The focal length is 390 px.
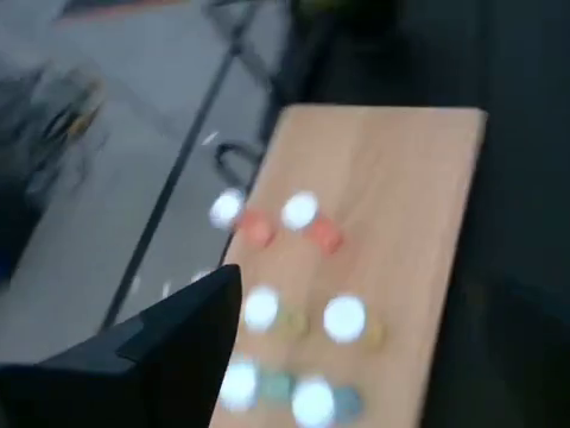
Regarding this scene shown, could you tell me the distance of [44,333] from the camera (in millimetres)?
1727

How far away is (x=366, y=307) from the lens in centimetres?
28.6

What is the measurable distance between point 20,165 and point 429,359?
88.76 inches

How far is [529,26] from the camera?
1.219 feet

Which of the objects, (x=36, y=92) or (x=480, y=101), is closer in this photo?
(x=480, y=101)

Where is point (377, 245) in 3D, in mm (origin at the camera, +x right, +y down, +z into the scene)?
(74, 25, 303)

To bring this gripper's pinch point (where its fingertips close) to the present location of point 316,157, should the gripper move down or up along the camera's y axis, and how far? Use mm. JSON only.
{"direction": "up", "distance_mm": 74}

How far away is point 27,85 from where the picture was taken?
6.996 feet

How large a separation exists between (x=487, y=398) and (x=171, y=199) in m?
1.605

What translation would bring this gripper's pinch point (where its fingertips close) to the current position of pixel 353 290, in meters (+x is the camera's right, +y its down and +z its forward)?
(0.034, 0.040, 0.189)

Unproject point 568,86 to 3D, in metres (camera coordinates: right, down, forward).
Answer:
(0.258, -0.117, 0.328)

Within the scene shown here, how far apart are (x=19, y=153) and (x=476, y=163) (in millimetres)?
2255

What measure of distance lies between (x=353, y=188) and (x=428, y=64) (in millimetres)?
183

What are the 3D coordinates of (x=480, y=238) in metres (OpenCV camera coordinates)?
(0.164, 0.020, 0.309)

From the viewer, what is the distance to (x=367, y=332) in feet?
0.908

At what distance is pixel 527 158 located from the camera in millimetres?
317

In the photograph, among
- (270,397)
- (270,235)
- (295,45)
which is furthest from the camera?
(295,45)

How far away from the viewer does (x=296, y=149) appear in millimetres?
381

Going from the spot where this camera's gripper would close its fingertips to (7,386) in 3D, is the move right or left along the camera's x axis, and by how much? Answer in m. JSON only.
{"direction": "left", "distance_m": 0.046}

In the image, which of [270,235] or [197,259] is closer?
[270,235]

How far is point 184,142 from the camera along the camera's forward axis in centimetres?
180.6

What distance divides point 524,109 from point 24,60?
2581mm

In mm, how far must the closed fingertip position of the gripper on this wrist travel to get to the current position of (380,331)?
184

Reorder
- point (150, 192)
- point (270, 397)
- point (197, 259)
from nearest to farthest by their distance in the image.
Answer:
point (270, 397) < point (197, 259) < point (150, 192)

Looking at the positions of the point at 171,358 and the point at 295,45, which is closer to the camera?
the point at 171,358

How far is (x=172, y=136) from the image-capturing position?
1.880 m

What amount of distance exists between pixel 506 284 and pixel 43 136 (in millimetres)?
2363
